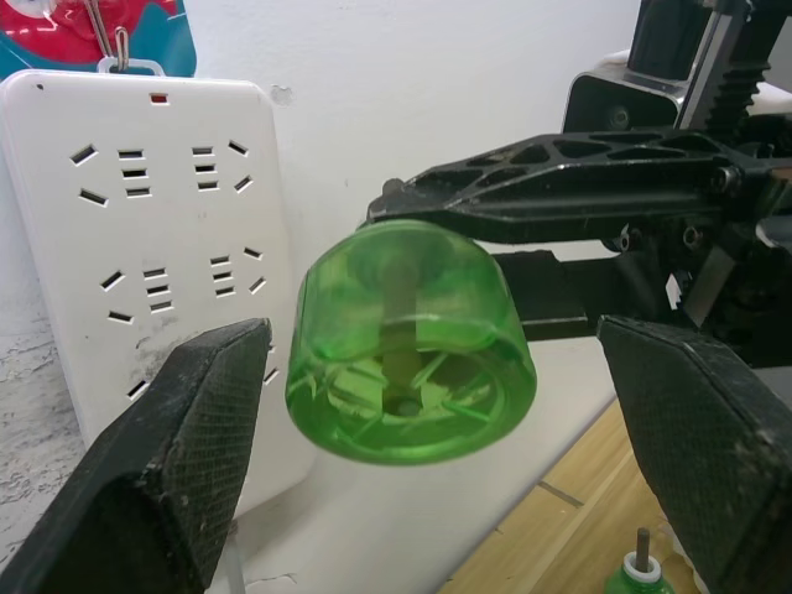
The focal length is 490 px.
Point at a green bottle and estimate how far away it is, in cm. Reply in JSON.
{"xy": [411, 368], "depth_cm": 8.6}
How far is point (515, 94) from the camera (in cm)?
39.0
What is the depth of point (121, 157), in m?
0.17
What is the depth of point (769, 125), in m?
0.12
